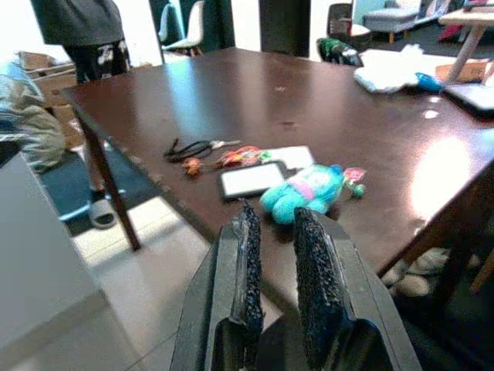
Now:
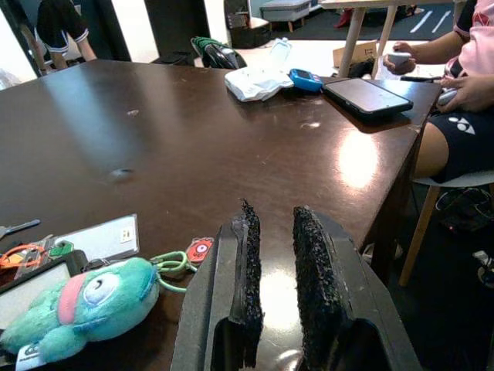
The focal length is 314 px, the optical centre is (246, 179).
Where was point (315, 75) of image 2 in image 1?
[436, 79]
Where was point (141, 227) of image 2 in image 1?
[313, 153]
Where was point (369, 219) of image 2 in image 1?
[479, 170]
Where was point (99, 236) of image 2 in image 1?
[286, 155]
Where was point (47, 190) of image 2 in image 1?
[236, 128]
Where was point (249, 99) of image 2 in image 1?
[377, 91]
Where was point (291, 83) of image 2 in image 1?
[416, 82]
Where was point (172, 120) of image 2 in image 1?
[314, 97]
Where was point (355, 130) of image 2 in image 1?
[470, 121]
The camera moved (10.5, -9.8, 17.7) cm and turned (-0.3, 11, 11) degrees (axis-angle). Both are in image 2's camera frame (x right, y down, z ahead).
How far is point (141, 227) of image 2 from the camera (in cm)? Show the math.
In image 1: (313, 153)
Lens distortion: small
Without the rotation = (313, 153) rotated by (0.3, -11, -11) degrees = (246, 146)
Parallax in x = 246 - 141 = 105 px
Pixels from centre = 246 - 246 = 0 px
Depth = (focal length * move right - pixels from centre * move ahead) / parallax = (314 * 10.5 - 0 * 17.7) / 105 = (3297 - 0) / 105 = 3297 / 105 = 31.4 cm
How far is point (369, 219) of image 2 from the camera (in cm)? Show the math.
In image 1: (479, 170)
Lens distortion: small
Without the rotation = (479, 170) rotated by (0.3, -11, -11) degrees = (391, 135)
Parallax in y = 135 - 219 = -84 px
Pixels from centre = 135 - 179 = -44 px
Depth = (focal length * move down - pixels from centre * move ahead) / parallax = (314 * (-9.8) - (-44) * 17.7) / (-84) = (-3077.2 - (-778.8)) / (-84) = -2298.4 / (-84) = 27.4 cm
